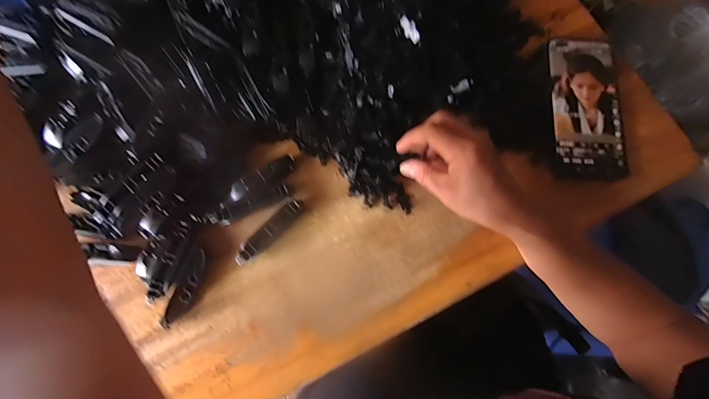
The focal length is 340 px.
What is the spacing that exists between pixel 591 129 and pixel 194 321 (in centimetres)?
44.9

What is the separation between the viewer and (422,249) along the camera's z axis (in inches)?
13.45

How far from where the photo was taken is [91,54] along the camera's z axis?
1.145 ft

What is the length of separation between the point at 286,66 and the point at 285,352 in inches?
11.17

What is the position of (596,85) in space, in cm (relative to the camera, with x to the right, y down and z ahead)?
(26.5, -12.4, 37.2)

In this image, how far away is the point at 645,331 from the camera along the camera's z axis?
0.298 meters

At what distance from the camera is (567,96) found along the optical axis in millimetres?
370

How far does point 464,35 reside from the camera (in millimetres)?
357

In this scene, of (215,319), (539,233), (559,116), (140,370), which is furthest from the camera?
(559,116)

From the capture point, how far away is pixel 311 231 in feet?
1.128

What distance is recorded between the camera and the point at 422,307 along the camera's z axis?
12.95 inches

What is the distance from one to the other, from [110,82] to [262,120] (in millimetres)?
159

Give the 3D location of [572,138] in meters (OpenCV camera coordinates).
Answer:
(0.231, -0.064, 0.360)

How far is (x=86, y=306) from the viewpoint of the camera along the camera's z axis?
175 millimetres

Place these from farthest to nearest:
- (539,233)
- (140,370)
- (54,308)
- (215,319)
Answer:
1. (215,319)
2. (539,233)
3. (140,370)
4. (54,308)

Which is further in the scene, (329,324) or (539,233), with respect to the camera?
(329,324)

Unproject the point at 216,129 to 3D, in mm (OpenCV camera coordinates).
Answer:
(-143, -73, 350)

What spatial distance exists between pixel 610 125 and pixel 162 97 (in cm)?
47.4

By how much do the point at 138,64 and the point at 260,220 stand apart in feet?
0.692

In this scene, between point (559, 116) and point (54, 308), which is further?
point (559, 116)

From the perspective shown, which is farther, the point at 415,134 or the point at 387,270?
the point at 387,270

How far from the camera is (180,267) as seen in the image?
1.039 feet

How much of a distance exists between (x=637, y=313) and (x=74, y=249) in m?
0.427
